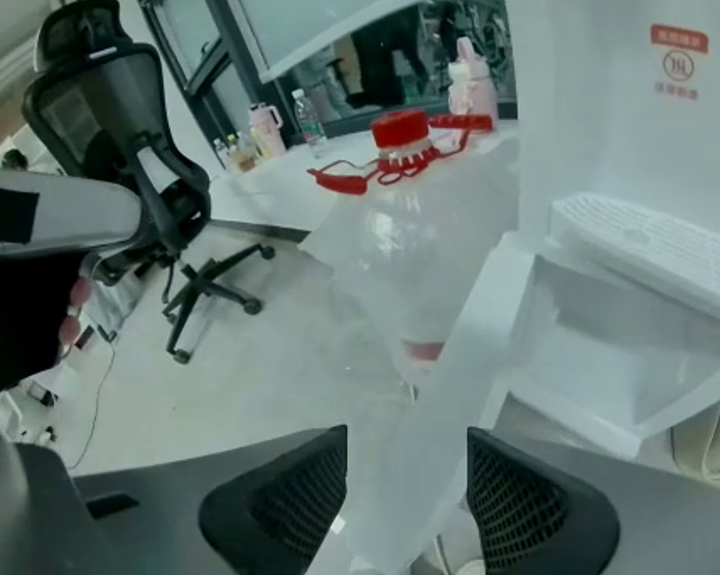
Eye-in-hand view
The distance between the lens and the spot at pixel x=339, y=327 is 78 cm.
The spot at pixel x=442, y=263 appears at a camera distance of 26 cm.
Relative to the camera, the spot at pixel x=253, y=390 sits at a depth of 74 cm.
